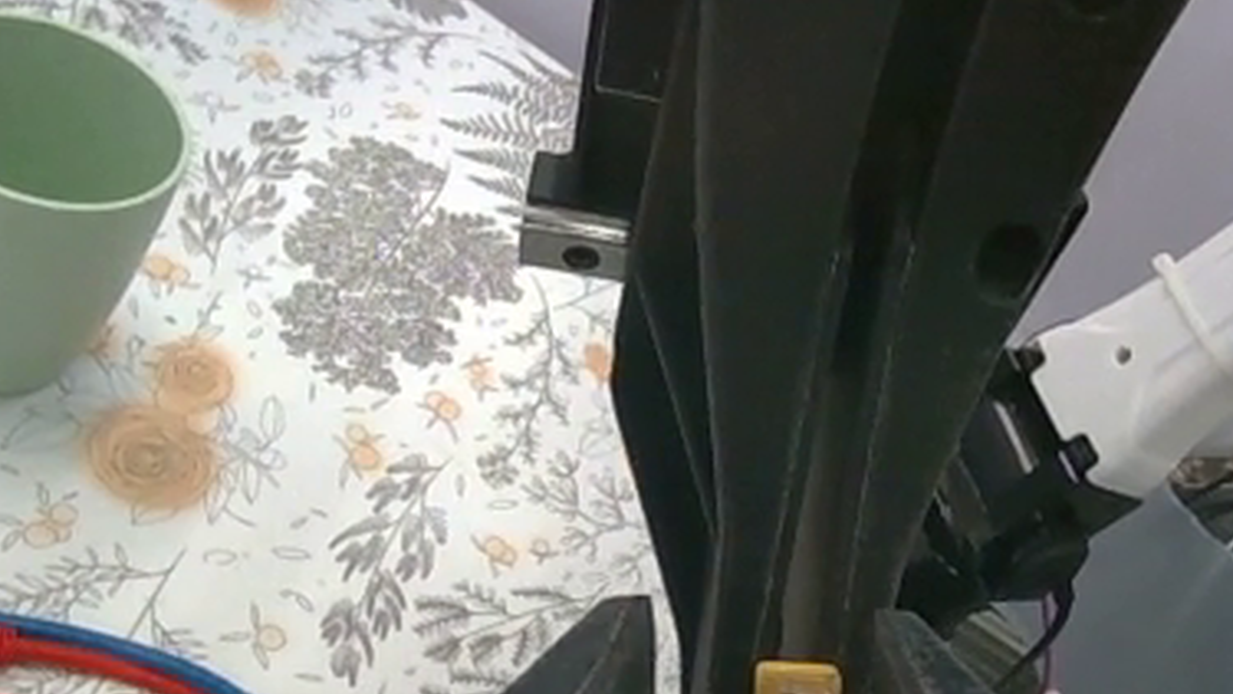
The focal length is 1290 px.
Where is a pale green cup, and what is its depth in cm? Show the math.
Pixel: (31, 143)
Edge pixels: (34, 18), (34, 389)
Apparent size = 389 - 18 = 371 px
Real size ~ 11.7 cm
Depth = focal length * real size / apparent size = 1290 * 11.7 / 371 = 40.7 cm
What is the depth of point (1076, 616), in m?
0.698
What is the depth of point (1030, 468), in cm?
50.2
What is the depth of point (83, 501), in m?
0.418
